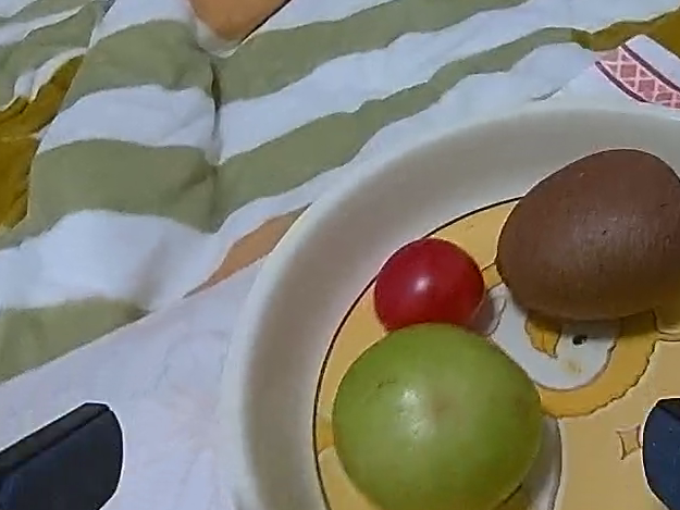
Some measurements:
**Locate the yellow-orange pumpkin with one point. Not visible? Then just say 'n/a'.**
n/a

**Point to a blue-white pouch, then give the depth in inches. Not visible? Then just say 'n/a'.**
n/a

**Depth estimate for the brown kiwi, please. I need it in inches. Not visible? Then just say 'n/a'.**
9

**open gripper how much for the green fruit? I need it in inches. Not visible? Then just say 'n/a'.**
2

